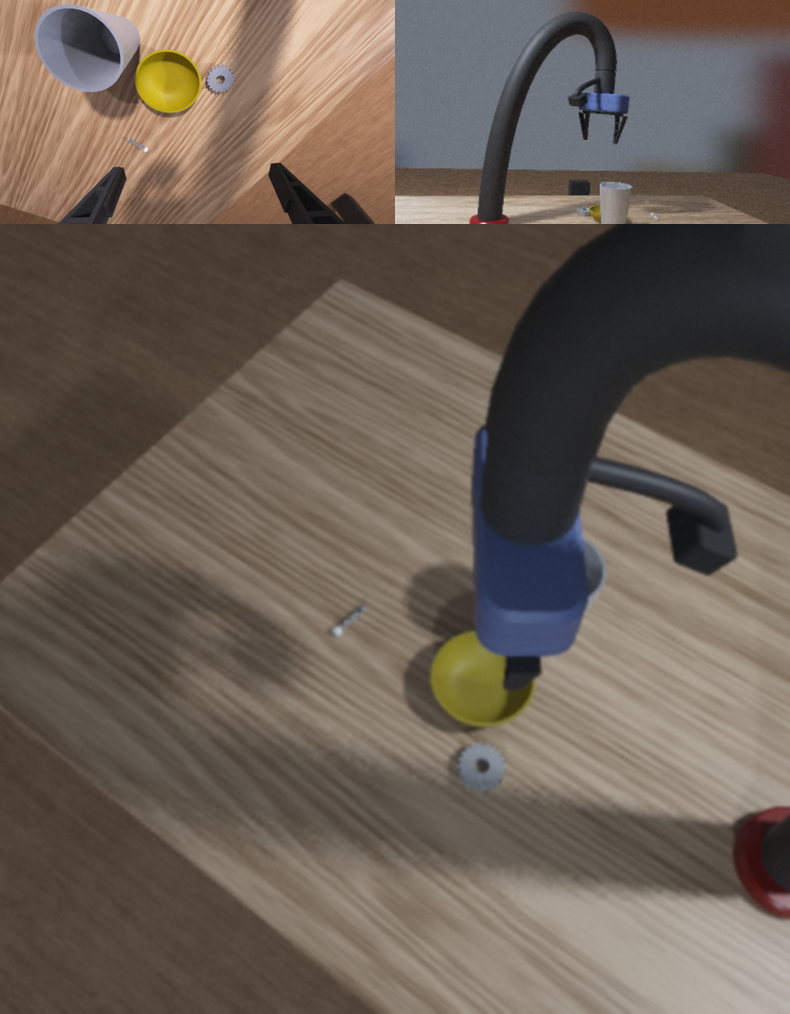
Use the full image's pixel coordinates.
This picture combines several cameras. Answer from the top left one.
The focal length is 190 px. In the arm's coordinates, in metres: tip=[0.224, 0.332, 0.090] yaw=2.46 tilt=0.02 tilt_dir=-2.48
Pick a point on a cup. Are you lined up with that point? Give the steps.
Cup: pixel (85, 45)
Where the gripper would land: (194, 78)
Error right in the picture ≈ -0.133 m
Error up in the picture ≈ 0.056 m
Picture right, in the arm's axes = (cos(yaw), sin(yaw)) = (cos(2.46), sin(2.46)) = (-0.777, 0.630)
Picture up, in the arm's axes = (-sin(yaw), cos(yaw)) = (-0.630, -0.777)
Move = error right × picture right + error up × picture up = -0.133 × (-0.777, 0.630) + 0.056 × (-0.630, -0.777) = (0.068, -0.127) m
Goal = tip + move = (0.224, 0.332) + (0.068, -0.127) = (0.292, 0.205) m
Length of the move = √(0.068² + (-0.127)²) = 0.144 m
Lined up (within 0.02 m)? 0.144 ≥ 0.02, so no
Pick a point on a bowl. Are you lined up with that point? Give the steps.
Bowl: pixel (167, 80)
Where the gripper would land: (194, 78)
Error right in the picture ≈ -0.043 m
Error up in the picture ≈ -0.006 m
Picture right, in the arm's axes = (cos(yaw), sin(yaw)) = (cos(2.46), sin(2.46)) = (-0.777, 0.630)
Picture up, in the arm's axes = (-sin(yaw), cos(yaw)) = (-0.630, -0.777)
Move = error right × picture right + error up × picture up = -0.043 × (-0.777, 0.630) + (-0.006) × (-0.630, -0.777) = (0.037, -0.022) m
Goal = tip + move = (0.224, 0.332) + (0.037, -0.022) = (0.261, 0.310) m
Length of the move = √(0.037² + (-0.022)²) = 0.043 m
Lined up (within 0.02 m)? 0.043 ≥ 0.02, so no
